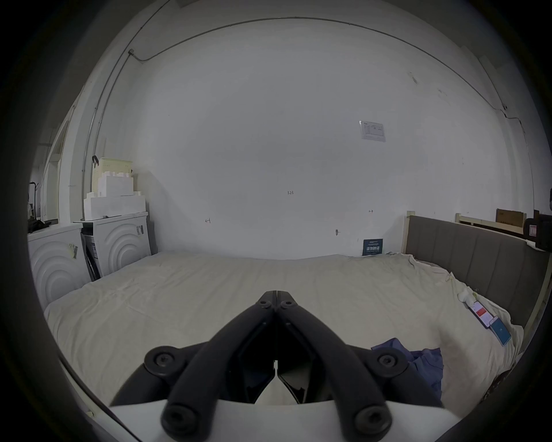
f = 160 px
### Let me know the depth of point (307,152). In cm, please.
Roughly 107.0 centimeters.

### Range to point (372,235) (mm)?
Roughly 1101 millimeters.

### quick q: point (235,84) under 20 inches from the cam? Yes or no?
No.

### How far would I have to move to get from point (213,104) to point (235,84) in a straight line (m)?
Roughly 0.264 meters.

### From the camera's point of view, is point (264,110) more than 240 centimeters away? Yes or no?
No.

